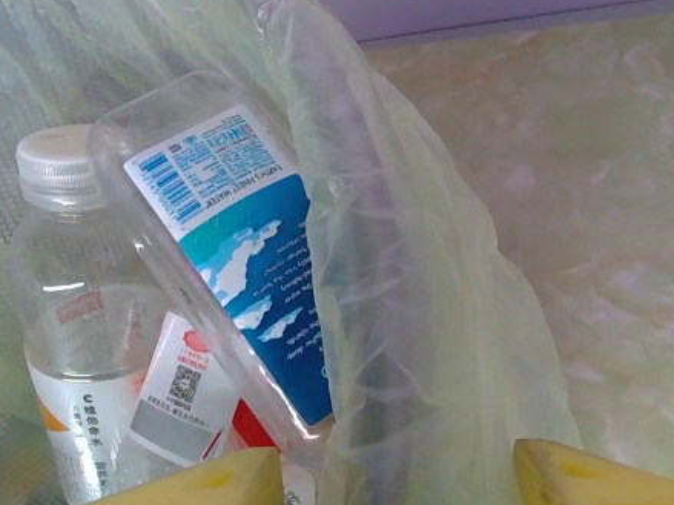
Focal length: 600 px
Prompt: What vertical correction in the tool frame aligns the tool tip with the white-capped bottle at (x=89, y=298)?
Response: down by 46 mm

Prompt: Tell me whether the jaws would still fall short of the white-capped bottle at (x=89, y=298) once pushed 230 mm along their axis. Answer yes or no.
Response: no

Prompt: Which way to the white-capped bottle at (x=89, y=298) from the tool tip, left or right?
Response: left

